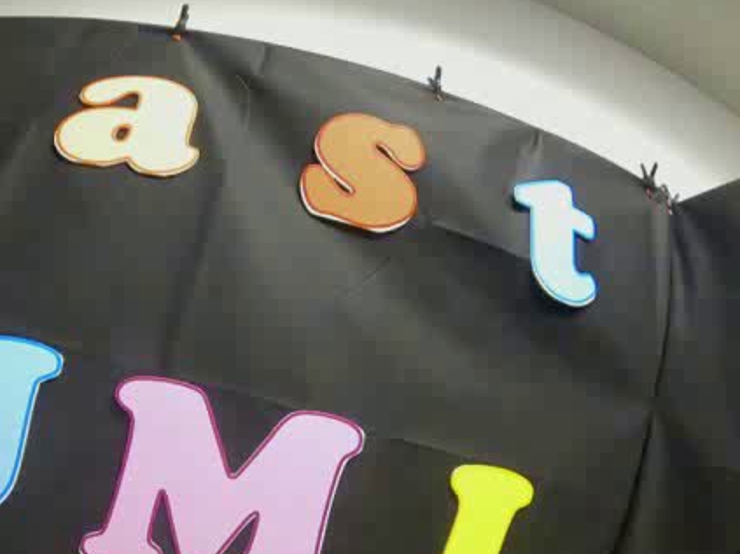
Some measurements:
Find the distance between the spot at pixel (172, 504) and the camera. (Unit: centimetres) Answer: Somewhere near 64.3 cm.
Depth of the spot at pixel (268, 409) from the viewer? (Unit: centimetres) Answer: 73.7 cm, roughly.
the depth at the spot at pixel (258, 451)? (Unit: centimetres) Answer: I'd estimate 71.0 cm.
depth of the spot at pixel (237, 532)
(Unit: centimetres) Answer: That's 66.2 cm.
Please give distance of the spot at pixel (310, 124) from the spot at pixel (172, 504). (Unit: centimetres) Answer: Somewhere around 70.5 cm.
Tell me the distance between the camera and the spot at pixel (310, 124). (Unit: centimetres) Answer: About 92.9 cm from the camera.
